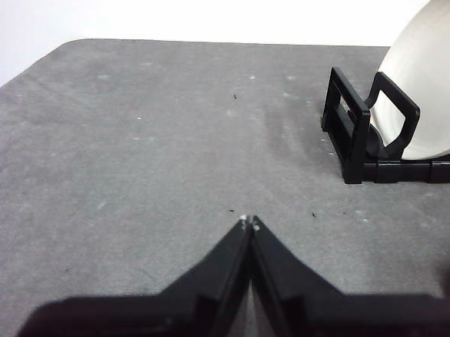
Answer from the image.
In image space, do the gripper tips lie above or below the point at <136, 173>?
Below
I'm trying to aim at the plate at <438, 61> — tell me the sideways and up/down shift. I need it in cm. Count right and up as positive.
(20.9, 3.5)
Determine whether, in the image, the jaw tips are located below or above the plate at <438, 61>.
Below
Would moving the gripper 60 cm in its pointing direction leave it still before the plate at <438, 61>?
No
